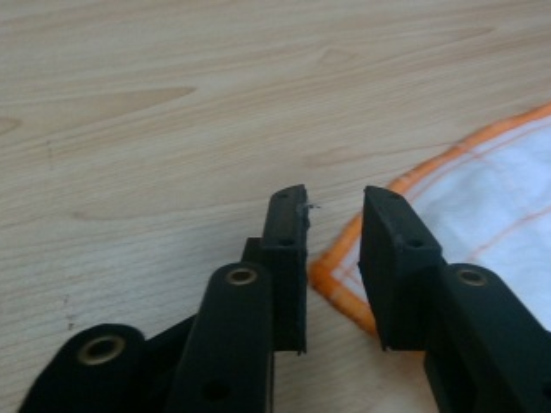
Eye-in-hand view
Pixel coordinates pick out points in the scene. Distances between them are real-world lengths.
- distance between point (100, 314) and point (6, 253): 1.6 in
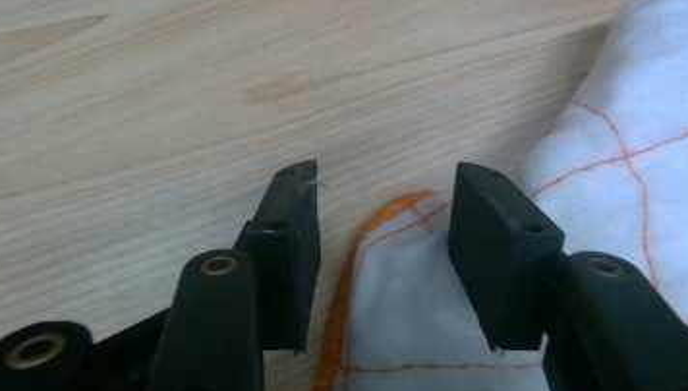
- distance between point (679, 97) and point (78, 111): 7.3 in
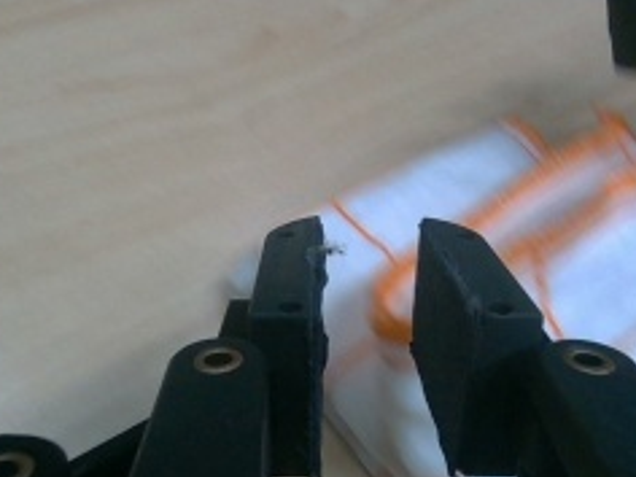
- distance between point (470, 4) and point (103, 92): 8.0 in
